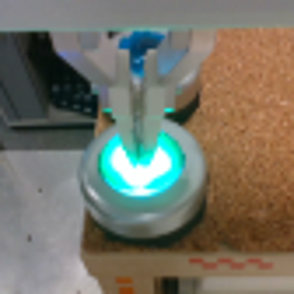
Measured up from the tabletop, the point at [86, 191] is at 0.031 meters.
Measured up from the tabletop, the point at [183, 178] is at 0.035 meters.
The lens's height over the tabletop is 0.193 meters.
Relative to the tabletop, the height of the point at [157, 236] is 0.015 meters.
